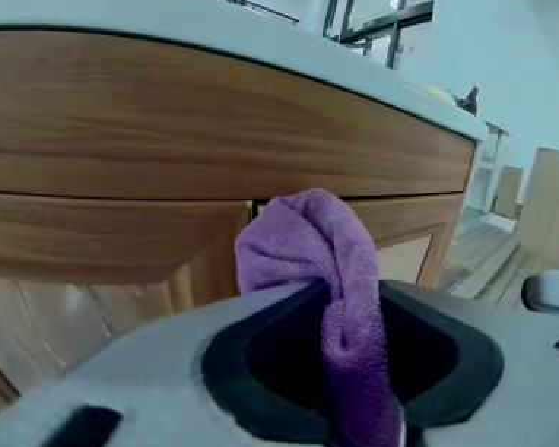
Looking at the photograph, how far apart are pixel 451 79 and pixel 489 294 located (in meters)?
2.276

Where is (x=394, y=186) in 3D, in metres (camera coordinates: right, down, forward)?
(0.093, -0.028, 0.161)

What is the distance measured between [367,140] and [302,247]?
84mm

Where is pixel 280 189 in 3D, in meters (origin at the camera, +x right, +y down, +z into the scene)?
(0.000, -0.019, 0.124)

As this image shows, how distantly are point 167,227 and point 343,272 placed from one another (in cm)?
8.7

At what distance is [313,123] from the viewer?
0.372ft

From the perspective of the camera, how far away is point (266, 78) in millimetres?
94

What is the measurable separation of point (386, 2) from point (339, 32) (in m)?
1.358

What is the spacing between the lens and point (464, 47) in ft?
4.295

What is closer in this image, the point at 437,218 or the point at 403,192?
the point at 403,192

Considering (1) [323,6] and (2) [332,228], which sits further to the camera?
(1) [323,6]

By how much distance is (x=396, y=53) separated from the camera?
2.462m

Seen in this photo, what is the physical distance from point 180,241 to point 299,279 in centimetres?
6.3

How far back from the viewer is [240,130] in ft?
0.336

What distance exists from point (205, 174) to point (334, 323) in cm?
9.3

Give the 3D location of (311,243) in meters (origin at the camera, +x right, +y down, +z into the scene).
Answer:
(0.015, 0.010, 0.108)

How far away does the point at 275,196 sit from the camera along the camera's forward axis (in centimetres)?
12.5

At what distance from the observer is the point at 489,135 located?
114.8 centimetres

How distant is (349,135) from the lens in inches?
4.90

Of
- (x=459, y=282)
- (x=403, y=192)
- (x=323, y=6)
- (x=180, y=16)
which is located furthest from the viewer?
(x=323, y=6)

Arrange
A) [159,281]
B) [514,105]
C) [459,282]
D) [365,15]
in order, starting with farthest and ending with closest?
[365,15]
[514,105]
[459,282]
[159,281]

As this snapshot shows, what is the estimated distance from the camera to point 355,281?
0.097 m

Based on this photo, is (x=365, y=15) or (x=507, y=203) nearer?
(x=507, y=203)
